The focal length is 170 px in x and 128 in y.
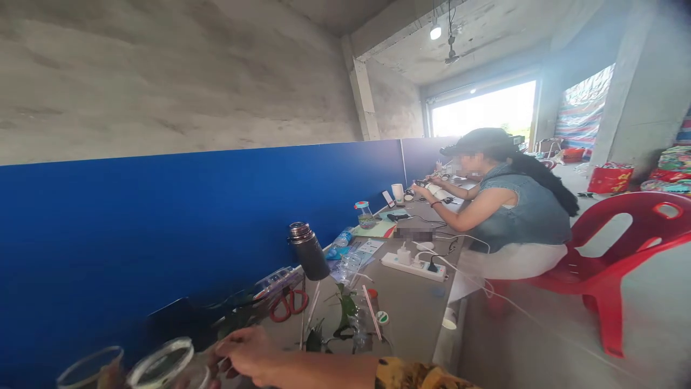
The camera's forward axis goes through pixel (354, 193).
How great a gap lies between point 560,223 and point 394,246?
25.88 inches

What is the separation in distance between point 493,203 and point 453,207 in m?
0.396

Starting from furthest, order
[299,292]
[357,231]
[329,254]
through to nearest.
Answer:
[357,231]
[329,254]
[299,292]

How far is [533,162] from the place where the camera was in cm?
68.4

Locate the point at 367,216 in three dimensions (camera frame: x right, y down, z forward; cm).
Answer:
(6.7, 16.6, 90.8)

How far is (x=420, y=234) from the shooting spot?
772 millimetres

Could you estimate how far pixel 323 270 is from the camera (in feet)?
1.934

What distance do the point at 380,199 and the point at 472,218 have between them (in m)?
0.568

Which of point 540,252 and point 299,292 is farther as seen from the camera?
point 540,252

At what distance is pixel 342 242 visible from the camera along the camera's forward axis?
763 mm

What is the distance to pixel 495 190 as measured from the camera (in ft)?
2.075

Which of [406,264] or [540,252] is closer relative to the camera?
[406,264]

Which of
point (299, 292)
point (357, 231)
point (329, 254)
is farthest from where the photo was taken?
point (357, 231)

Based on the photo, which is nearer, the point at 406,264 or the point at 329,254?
the point at 406,264

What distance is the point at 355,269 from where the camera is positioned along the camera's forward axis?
22.11 inches

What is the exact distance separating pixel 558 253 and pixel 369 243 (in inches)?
31.15

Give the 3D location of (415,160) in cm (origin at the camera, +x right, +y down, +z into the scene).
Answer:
(57.1, -41.3, 161.5)

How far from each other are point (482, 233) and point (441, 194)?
0.296 meters

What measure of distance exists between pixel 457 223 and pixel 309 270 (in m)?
0.638

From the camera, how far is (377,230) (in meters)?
0.862

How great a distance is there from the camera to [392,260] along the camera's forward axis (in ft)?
1.893

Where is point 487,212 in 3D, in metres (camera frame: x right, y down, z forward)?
(0.520, 0.101, 0.672)

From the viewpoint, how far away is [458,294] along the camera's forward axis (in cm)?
112.5
